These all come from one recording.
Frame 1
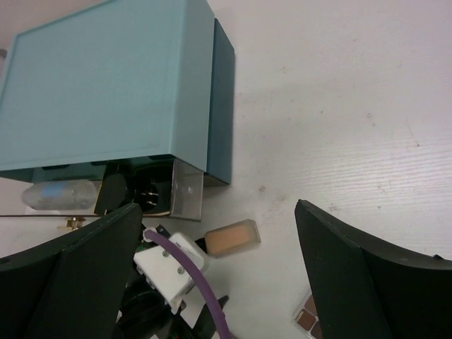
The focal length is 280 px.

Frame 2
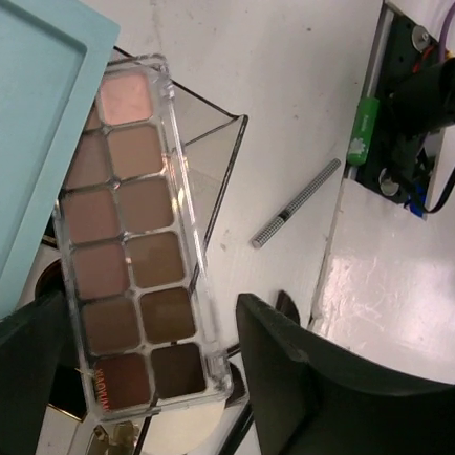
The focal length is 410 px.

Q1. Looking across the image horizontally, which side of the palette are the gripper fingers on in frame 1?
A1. Left

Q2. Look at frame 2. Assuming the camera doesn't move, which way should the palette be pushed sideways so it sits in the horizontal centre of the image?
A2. Right

